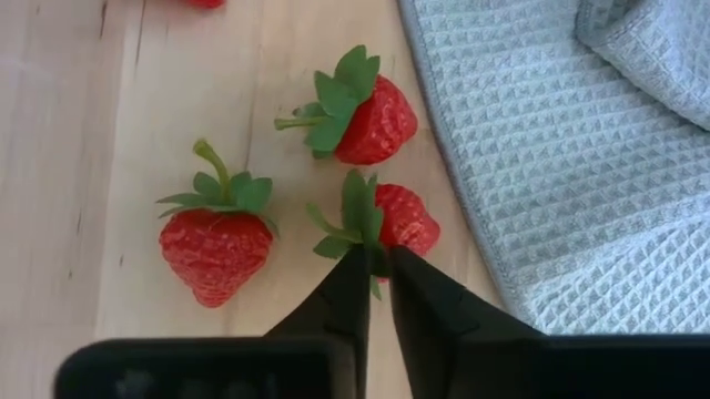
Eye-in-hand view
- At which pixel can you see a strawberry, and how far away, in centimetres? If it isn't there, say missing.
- (402, 217), 11.7 centimetres
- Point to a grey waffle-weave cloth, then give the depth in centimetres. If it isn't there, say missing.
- (577, 166), 14.4 centimetres
